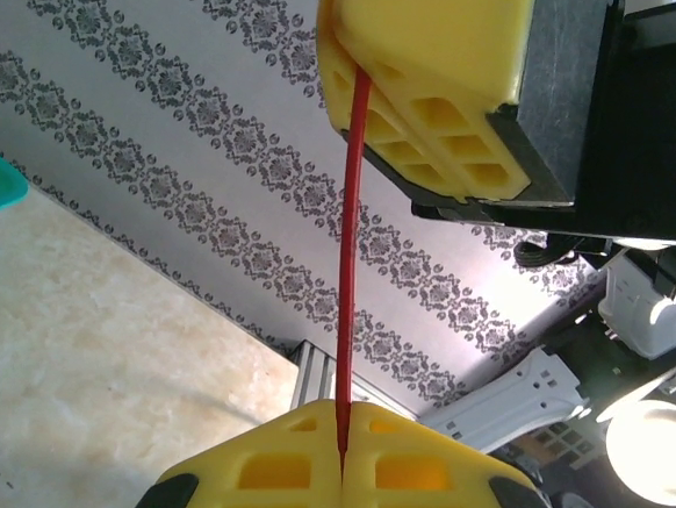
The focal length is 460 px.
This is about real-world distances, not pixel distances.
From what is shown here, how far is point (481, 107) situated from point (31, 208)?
24.68 inches

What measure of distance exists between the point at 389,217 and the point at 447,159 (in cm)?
54.1

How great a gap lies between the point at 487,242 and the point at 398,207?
5.43 inches

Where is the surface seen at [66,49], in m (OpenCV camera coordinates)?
(-0.349, -0.263, 0.586)

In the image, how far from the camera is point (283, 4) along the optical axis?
547mm

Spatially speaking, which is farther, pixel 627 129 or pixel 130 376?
pixel 130 376

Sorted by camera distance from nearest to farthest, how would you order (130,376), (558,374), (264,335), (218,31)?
(558,374) → (130,376) → (218,31) → (264,335)

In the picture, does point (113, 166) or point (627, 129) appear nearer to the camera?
point (627, 129)

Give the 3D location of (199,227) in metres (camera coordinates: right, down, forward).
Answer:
(-0.205, -0.039, 0.677)

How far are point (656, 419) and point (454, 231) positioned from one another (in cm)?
36.8

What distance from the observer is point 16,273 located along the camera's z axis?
48.2 centimetres

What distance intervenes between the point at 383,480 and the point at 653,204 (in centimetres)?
9.4

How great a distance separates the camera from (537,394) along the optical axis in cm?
41.6

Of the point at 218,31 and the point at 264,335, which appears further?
the point at 264,335

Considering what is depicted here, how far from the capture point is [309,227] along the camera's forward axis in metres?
0.665

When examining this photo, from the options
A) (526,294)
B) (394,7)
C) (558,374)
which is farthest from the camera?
(526,294)

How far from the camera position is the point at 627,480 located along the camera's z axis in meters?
0.614

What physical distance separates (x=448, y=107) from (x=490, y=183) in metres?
0.027

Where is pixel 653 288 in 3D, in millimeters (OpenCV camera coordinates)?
(199, 22, 284)

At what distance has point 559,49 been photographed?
0.094 m

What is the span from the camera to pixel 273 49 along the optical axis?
569 millimetres

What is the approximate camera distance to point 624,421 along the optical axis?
2.048ft

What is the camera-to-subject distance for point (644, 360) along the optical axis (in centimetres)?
40.5
